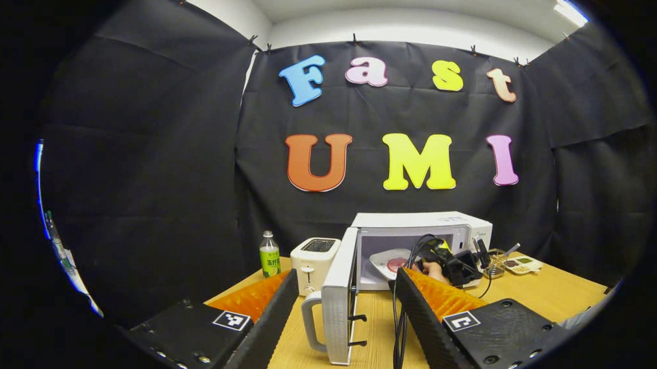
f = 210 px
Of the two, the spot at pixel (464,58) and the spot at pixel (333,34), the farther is the spot at pixel (333,34).
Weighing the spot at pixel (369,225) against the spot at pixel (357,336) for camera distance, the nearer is the spot at pixel (357,336).
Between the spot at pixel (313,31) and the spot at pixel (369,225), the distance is 166.0 centimetres.
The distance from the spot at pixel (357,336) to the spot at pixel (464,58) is 155.8 centimetres.
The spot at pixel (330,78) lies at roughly 96.9 centimetres from the camera.
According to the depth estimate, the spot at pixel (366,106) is 93.2 centimetres from the camera.
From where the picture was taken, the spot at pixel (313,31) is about 121.2 centimetres away.
